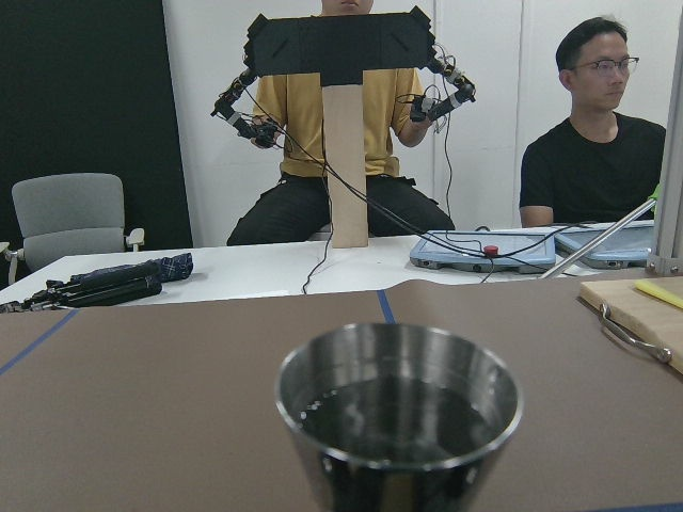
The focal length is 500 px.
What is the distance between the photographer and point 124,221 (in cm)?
233.3

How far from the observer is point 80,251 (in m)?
2.181

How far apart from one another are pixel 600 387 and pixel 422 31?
3.123 ft

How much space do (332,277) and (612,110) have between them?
1.066 meters

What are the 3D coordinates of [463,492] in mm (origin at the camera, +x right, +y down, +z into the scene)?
(51, 99, 210)

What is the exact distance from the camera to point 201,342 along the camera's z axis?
0.540 m

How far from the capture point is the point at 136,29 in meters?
2.146

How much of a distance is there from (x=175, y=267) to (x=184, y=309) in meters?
0.456

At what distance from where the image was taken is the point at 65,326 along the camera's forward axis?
604 mm

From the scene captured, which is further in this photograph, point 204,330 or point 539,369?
point 204,330

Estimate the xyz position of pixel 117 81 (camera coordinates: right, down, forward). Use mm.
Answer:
(-990, -783, 2188)

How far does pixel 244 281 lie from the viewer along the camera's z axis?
1.057 metres

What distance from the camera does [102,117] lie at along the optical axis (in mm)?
2217

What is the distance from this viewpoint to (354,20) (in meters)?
1.113

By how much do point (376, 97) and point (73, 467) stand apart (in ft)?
4.719

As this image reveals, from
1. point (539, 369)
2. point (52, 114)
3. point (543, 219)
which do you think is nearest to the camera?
point (539, 369)

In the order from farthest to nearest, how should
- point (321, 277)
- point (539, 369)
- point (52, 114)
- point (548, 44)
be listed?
1. point (548, 44)
2. point (52, 114)
3. point (321, 277)
4. point (539, 369)

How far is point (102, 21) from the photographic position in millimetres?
2123

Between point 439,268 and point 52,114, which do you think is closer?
point 439,268

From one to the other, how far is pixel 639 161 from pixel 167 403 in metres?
1.566

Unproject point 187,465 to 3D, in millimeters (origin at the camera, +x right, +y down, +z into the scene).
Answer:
(-109, 146, 349)

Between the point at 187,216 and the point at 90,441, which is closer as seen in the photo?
the point at 90,441

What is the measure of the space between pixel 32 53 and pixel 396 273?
2020 millimetres
